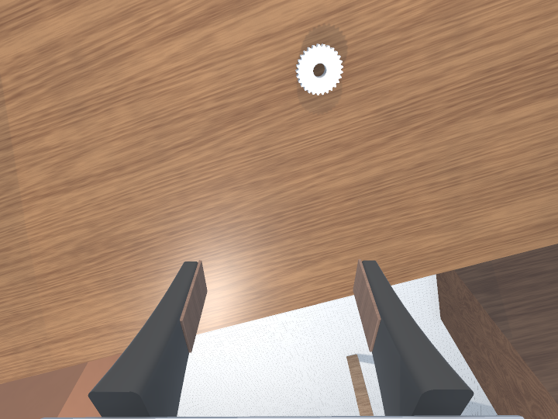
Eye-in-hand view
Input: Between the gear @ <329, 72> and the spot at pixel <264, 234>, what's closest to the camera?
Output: The closer one is the gear @ <329, 72>.
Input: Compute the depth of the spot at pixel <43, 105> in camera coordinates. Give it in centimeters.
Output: Depth: 34.2 cm.
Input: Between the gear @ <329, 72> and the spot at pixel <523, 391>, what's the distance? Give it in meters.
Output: That's roughly 1.151 m.
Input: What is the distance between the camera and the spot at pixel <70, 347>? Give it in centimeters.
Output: The camera is 55.0 cm from the spot at pixel <70, 347>.
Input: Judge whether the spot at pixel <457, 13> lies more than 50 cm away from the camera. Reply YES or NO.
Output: NO.
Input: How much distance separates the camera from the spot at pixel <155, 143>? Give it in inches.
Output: The camera is 14.4 in from the spot at pixel <155, 143>.
